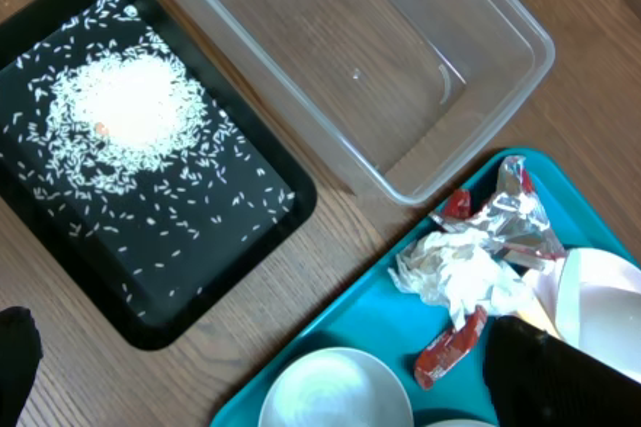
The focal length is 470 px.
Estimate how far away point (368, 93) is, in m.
0.44
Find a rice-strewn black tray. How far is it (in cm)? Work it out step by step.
Location: (156, 240)
Opposite edges: (10, 19), (237, 280)
Apparent size = sqrt((237 - 10)**2 + (280 - 19)**2) = 346 px
True size ~ 27.5 cm
Distance from the camera = focal length * true size / apparent size = 470 * 27.5 / 346 = 37.4 cm
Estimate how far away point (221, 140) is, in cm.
41.2
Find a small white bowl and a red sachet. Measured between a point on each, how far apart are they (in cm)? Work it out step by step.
Small white bowl: pixel (337, 389), depth ~ 39.5 cm
Red sachet: pixel (454, 342), depth ~ 40.3 cm
Offset across the image ~ 10.8 cm
Depth offset = 40.3 - 39.5 = 0.8 cm
Total distance = sqrt(offset across the image**2 + depth offset**2) = sqrt(10.8**2 + 0.8**2) = 10.8 cm
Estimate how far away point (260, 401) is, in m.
0.39
